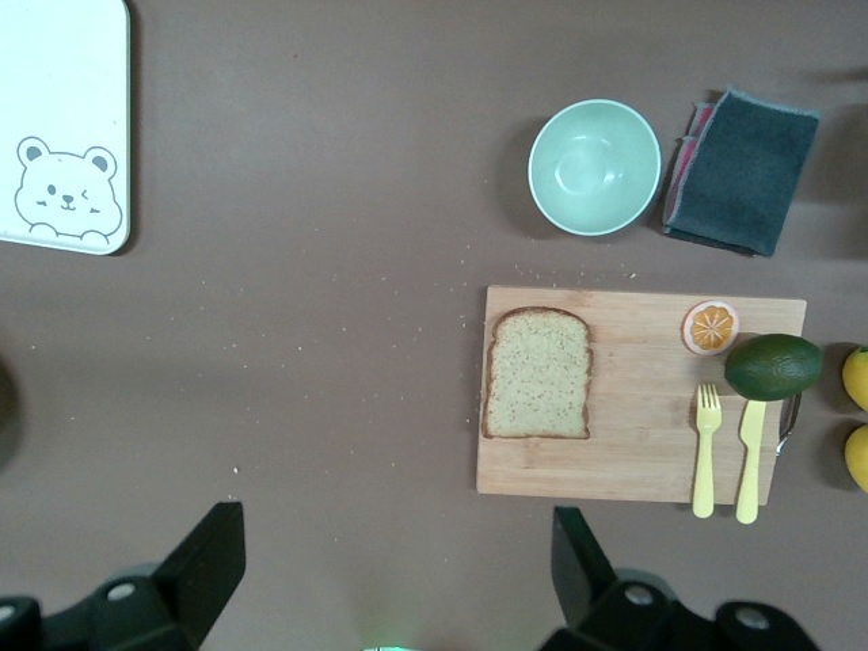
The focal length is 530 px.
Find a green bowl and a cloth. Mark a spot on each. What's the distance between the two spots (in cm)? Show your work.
Green bowl: pixel (594, 155), depth ≈ 50.8 cm
Cloth: pixel (746, 145), depth ≈ 49.9 cm
Gap across the image ≈ 14.4 cm
Depth gap = 50.8 - 49.9 = 0.9 cm
Straight-line distance = √(gap across the image² + depth gap²) = √(14.4² + 0.9²) = 14.4 cm
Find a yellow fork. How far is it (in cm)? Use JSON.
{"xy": [709, 417], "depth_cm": 55.3}
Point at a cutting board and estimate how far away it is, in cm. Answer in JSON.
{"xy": [638, 455], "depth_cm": 57.9}
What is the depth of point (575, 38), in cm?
49.9
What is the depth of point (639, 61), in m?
0.501
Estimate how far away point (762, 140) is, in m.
0.498
